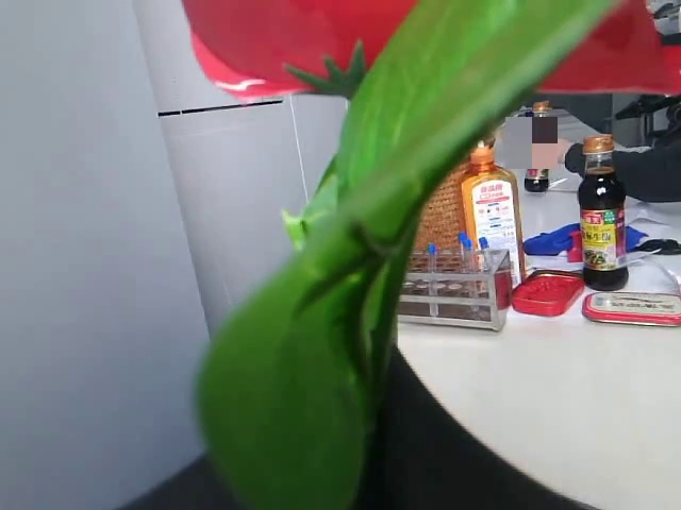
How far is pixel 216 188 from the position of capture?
127.7 cm

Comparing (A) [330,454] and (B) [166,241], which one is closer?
(A) [330,454]

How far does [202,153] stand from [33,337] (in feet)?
2.016

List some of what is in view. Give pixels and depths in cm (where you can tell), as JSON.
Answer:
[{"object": "red petal", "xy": [278, 33]}, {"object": "blurred green leaf", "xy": [318, 350]}, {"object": "rack", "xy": [451, 288], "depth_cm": 78.2}, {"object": "red tray", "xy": [548, 292], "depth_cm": 81.2}]

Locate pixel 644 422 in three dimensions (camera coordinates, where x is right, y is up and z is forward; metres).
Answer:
(0.305, -0.191, 0.528)

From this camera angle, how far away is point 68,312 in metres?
0.796

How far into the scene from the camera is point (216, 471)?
0.215 feet

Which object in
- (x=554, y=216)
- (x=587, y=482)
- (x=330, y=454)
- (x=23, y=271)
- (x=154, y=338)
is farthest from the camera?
(x=554, y=216)

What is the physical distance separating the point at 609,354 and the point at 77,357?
2.452 feet

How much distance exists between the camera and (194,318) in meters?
1.049

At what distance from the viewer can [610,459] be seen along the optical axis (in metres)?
0.487

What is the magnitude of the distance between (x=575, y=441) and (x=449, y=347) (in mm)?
241

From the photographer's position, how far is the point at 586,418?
0.549 m

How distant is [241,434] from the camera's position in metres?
0.074

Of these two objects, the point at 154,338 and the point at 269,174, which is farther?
the point at 269,174

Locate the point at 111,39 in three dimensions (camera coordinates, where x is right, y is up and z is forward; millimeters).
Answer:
(-396, 334, 921)

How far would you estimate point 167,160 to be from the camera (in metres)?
1.023

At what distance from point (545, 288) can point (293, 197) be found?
0.943m
